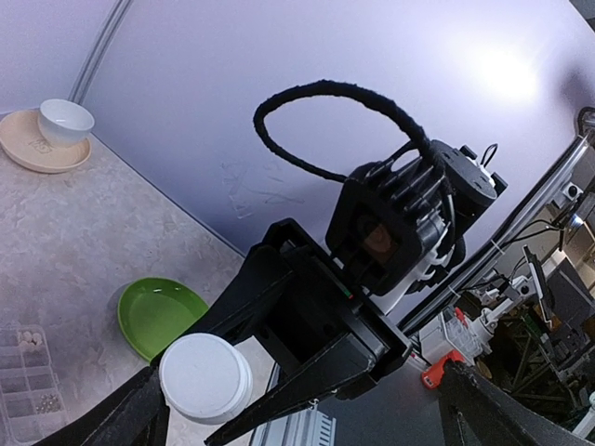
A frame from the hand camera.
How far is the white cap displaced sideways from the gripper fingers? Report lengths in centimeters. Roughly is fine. Left: 3 centimetres
